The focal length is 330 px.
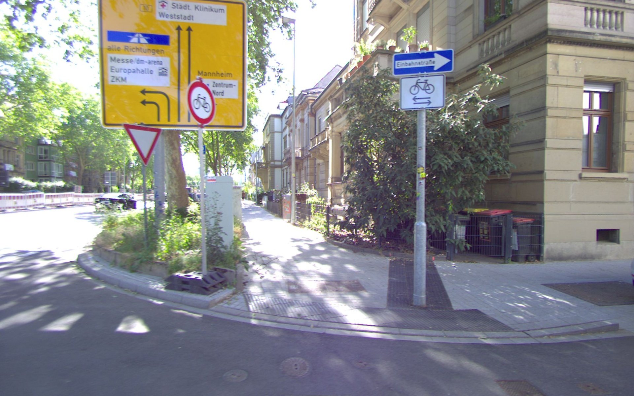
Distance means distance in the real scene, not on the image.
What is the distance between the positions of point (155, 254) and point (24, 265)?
3.07 meters

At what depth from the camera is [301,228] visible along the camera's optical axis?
12.0 metres

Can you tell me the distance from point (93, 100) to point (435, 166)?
7696 mm

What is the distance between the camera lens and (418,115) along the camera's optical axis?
14.7 ft

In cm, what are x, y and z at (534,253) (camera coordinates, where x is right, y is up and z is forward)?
(478, -113, 721)

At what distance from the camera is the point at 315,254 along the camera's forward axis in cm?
727

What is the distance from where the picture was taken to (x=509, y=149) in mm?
8060

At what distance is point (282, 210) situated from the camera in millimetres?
16475

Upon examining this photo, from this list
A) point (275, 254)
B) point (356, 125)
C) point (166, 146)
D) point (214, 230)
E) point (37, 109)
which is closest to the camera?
point (214, 230)

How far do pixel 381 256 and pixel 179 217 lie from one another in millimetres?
6782

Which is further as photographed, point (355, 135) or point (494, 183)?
point (494, 183)

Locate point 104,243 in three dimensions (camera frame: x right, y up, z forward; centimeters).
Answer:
(-475, -91, 719)

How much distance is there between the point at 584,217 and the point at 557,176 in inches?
43.1

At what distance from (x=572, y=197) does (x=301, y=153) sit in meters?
25.4

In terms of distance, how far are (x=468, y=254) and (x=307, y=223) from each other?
5796 mm

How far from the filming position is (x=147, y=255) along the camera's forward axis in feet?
19.0

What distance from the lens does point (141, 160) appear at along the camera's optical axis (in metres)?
6.24

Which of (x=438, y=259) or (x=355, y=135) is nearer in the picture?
(x=438, y=259)

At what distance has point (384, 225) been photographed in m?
7.27

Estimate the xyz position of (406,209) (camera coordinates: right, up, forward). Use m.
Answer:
(1.84, -0.19, 6.88)

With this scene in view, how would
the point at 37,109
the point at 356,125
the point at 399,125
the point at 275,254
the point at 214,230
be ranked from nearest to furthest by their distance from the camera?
the point at 214,230 → the point at 356,125 → the point at 275,254 → the point at 399,125 → the point at 37,109

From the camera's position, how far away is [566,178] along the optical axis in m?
7.36

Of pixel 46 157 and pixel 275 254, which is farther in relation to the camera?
pixel 46 157
